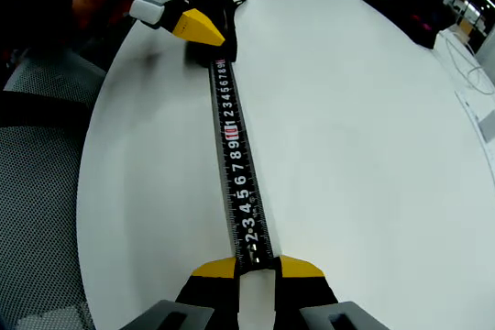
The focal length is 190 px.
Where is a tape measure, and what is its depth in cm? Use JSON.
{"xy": [244, 211], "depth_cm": 11.8}
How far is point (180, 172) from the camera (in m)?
0.155
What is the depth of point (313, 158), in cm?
15.3
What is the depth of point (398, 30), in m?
0.238
